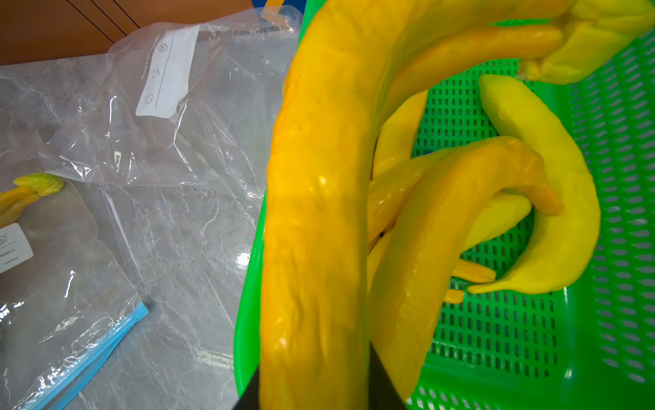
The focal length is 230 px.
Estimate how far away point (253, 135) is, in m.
0.29
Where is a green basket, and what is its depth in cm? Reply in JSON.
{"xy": [560, 349], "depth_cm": 17.4}
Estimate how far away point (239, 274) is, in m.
0.24
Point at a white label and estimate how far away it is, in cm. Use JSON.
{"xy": [166, 83], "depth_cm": 22.3}
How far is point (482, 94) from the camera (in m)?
0.22
